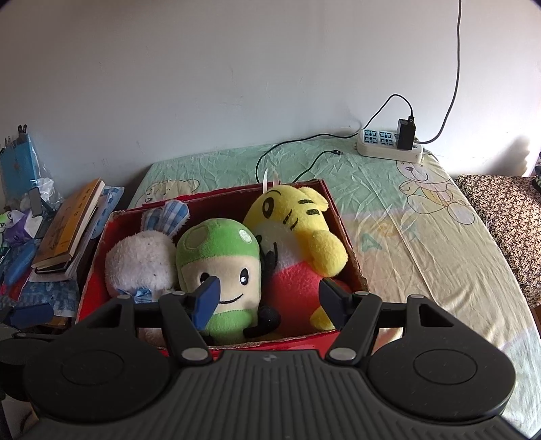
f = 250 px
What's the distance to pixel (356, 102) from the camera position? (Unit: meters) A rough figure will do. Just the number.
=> 0.59
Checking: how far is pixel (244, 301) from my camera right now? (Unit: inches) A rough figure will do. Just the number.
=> 8
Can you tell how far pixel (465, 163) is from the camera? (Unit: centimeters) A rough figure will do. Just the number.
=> 72
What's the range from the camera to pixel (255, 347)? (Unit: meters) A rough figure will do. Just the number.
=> 0.18
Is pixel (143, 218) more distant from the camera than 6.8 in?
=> Yep
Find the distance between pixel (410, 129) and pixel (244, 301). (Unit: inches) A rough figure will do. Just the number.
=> 21
